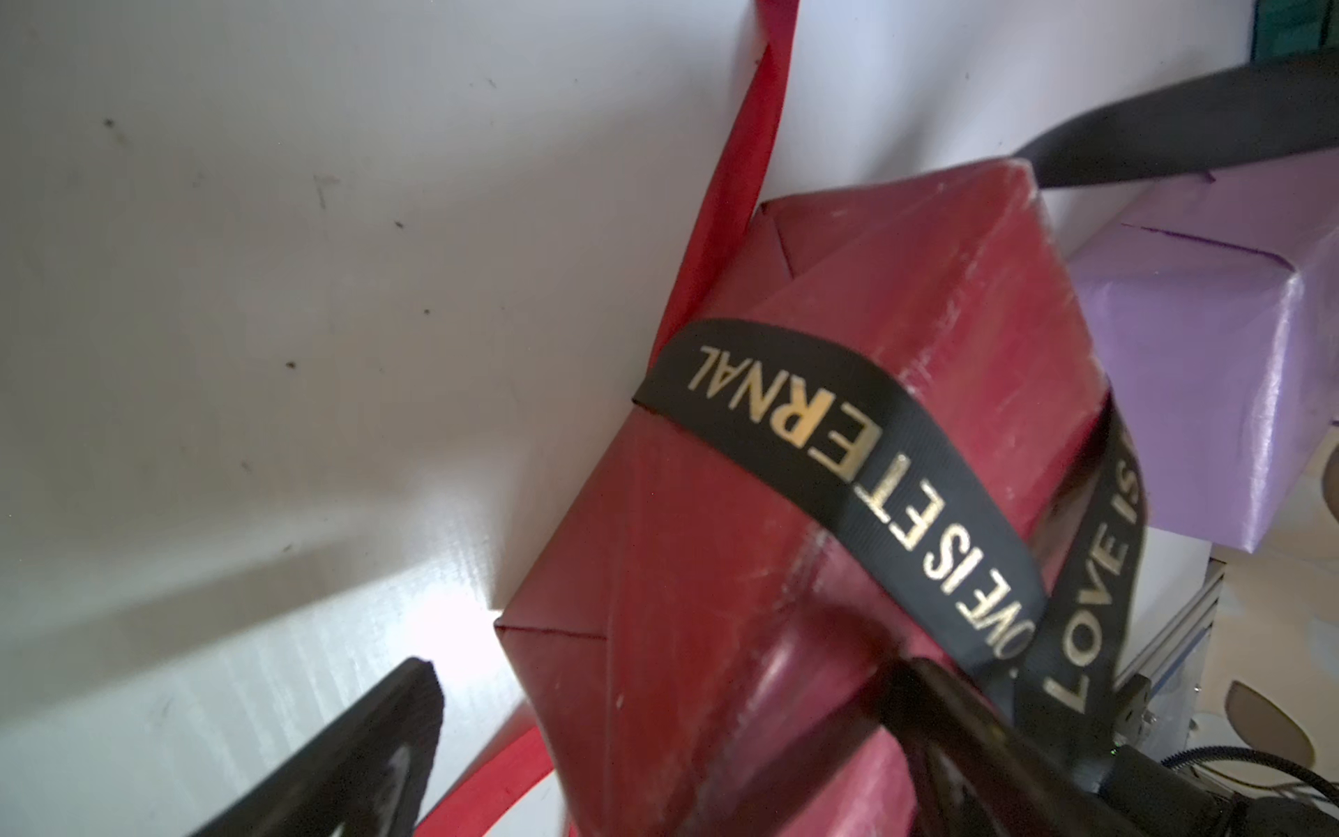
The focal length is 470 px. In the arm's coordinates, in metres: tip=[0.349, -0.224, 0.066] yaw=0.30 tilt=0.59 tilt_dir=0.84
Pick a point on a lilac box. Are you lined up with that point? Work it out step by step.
Lilac box: pixel (1206, 280)
Where the gripper would land: (669, 682)
Error right in the picture ≈ 0.231 m
Error up in the picture ≈ 0.081 m
Picture right, in the arm's axes = (cos(yaw), sin(yaw)) = (cos(0.30), sin(0.30)) = (0.955, 0.296)
Picture up, in the arm's axes = (-sin(yaw), cos(yaw)) = (-0.296, 0.955)
Move = error right × picture right + error up × picture up = 0.231 × (0.955, 0.296) + 0.081 × (-0.296, 0.955) = (0.197, 0.146) m
New position = tip + move = (0.349, -0.224) + (0.197, 0.146) = (0.546, -0.078) m
Length of the move = √(0.197² + 0.146²) = 0.245 m
Lined up (within 0.02 m)? 0.245 ≥ 0.02, so no
